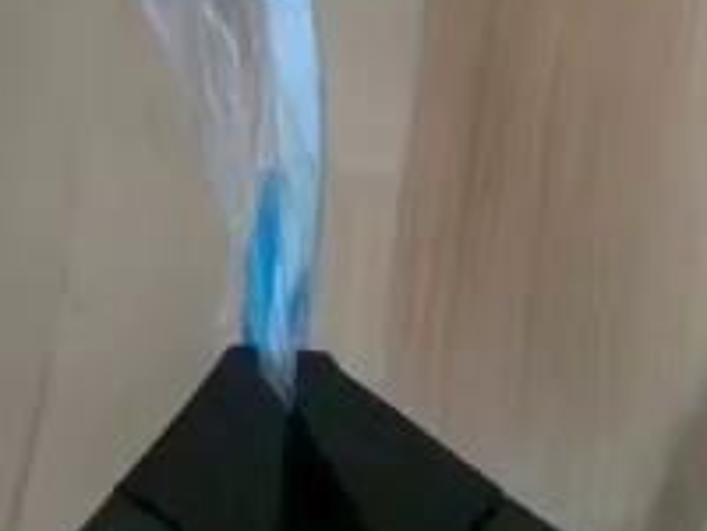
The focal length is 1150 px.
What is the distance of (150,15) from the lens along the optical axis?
162mm

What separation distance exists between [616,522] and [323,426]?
0.257 ft

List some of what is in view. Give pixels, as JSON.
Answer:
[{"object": "wrapped blue toothbrush", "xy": [224, 19]}]

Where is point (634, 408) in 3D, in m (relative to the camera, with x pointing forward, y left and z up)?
(0.159, -0.036, -0.018)

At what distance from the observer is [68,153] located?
156 millimetres

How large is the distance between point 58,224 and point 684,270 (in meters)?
0.085

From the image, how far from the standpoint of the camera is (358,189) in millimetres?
161

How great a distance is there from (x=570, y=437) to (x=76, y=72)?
8.3 centimetres

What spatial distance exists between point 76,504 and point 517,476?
0.057 meters

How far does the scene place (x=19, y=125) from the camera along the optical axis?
0.156 meters

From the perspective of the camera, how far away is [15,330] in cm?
15.0

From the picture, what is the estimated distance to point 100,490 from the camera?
0.147m

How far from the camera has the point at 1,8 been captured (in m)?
0.160

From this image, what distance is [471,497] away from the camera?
3.03 inches

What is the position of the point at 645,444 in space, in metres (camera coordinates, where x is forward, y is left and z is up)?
(0.158, -0.037, -0.023)
